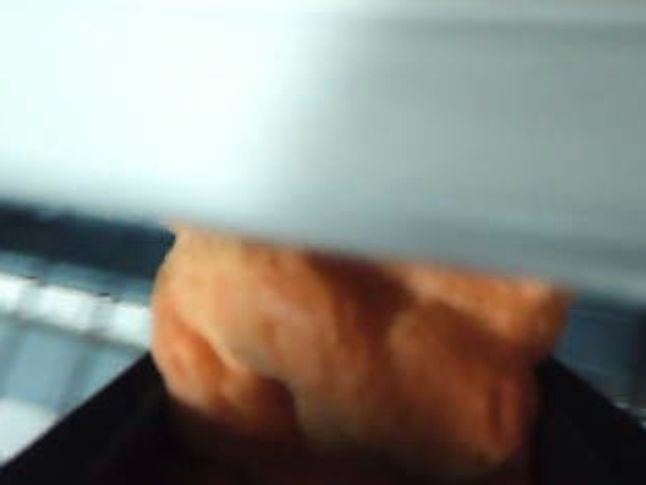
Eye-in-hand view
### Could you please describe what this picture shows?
A blurry close-up shows a golden-brown piece of what looks like bread between dark shapes at the lower corners, with a wide pale grey, out-of-focus surface across the top.

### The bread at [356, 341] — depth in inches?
I'd estimate 3.6 in.

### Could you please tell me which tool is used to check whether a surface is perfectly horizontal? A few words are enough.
A spirit level

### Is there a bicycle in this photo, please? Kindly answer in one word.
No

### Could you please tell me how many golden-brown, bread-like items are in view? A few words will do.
Just one

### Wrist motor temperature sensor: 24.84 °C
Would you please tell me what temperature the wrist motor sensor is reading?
The wrist motor temperature sensor reads 24.84 °C.

